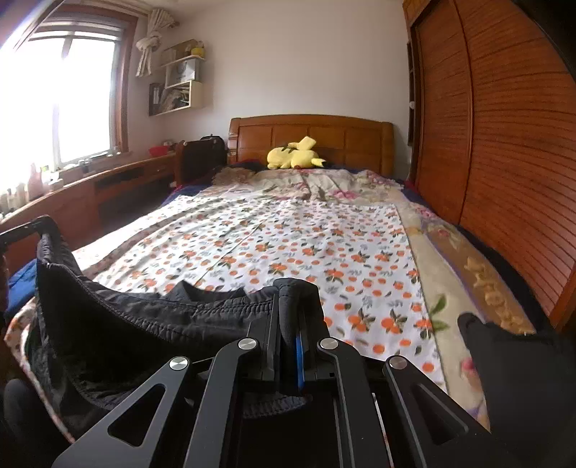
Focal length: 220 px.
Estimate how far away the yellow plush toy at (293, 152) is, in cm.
174.6
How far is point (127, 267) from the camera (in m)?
0.518
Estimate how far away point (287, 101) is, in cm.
171.4
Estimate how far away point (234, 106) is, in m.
1.799
